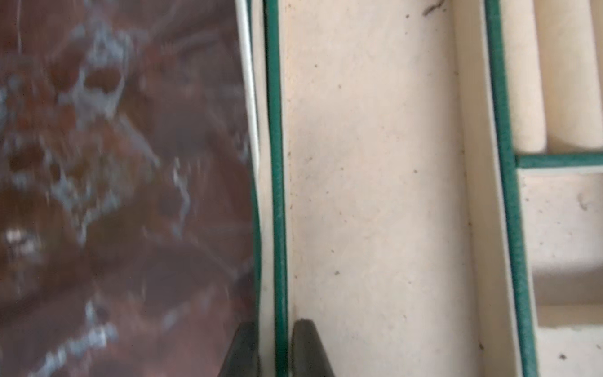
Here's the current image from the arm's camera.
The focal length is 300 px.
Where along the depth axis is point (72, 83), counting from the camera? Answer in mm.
Maybe 145 millimeters.

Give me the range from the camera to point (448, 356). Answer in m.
Roughly 0.113 meters.

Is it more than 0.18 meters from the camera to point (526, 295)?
No.

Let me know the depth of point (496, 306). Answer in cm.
Somewhere near 10.1 centimeters.

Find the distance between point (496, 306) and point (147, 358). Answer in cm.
My estimate is 14.8 centimeters.

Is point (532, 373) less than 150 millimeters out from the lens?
Yes.

